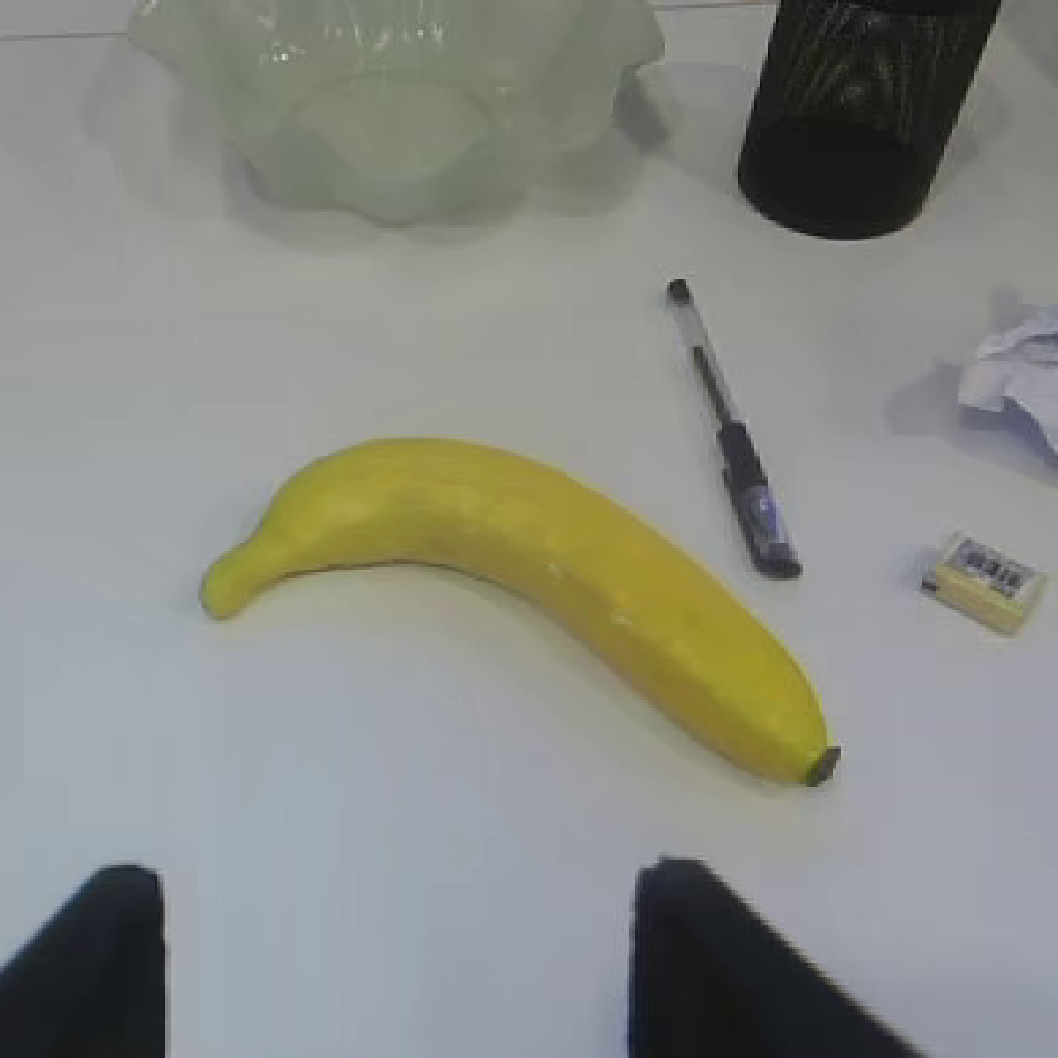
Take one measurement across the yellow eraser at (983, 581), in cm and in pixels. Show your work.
True size ~ 2.3 cm
Opposite edges: (966, 614), (1000, 552)
Size in the image = sqrt((1000 - 966)**2 + (614 - 552)**2) = 71 px
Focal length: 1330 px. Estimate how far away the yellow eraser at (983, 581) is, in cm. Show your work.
Depth = focal length * true size / size in the image = 1330 * 2.3 / 71 = 43.1 cm
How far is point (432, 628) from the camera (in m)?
0.428
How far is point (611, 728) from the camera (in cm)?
40.5
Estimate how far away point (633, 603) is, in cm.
39.2
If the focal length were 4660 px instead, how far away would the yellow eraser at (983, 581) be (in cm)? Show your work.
Depth = focal length * true size / size in the image = 4660 * 2.3 / 71 = 151.0 cm
